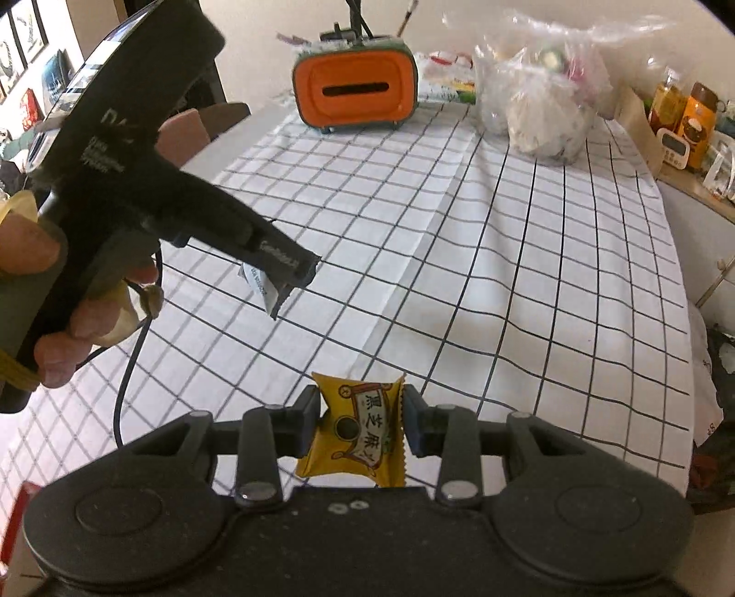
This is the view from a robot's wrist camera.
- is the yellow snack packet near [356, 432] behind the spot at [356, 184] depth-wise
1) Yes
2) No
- 2) No
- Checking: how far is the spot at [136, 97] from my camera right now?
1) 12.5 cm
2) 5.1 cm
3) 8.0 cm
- 3) 8.0 cm
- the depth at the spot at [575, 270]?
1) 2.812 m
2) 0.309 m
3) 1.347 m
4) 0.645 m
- 2) 0.309 m
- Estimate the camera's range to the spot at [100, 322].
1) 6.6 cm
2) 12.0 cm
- 2) 12.0 cm
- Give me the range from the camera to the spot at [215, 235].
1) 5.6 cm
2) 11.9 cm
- 2) 11.9 cm
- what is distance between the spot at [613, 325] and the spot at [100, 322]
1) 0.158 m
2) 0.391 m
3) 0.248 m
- 2) 0.391 m
